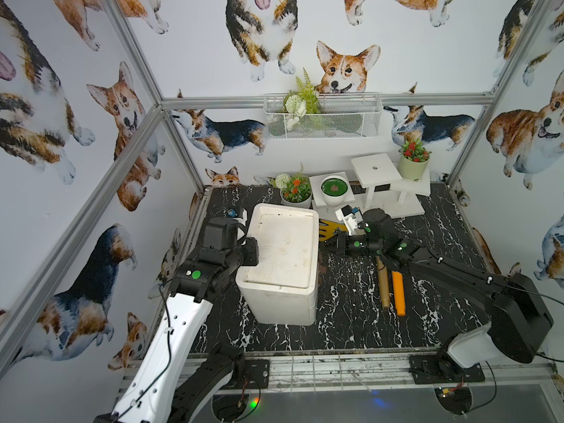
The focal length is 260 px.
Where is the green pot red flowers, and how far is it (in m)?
(414, 158), 0.972 m
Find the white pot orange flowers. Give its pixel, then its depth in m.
(296, 190), 0.977 m
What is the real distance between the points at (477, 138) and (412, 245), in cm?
71.0
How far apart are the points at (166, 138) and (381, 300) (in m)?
0.99
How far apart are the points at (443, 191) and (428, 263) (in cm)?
77.7
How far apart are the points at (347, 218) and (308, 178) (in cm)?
34.9
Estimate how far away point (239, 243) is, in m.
0.65
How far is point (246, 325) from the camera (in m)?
0.85
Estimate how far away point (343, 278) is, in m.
0.95
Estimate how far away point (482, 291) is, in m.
0.47
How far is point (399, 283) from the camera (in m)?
0.90
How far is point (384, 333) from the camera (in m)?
0.83
